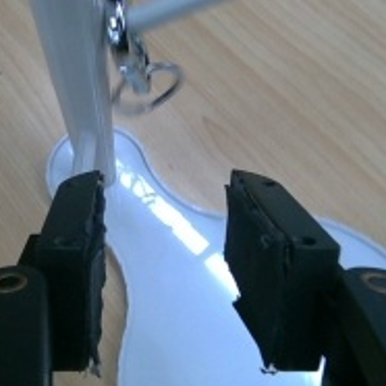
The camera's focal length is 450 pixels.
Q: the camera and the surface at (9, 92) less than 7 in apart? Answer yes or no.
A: No
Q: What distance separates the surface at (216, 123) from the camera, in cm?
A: About 28.1 cm
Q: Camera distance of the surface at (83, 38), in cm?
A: About 12.3 cm
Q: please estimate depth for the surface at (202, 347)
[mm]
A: About 229 mm
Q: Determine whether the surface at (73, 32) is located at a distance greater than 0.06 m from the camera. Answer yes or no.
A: Yes
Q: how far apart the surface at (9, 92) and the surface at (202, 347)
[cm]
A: About 18.9 cm
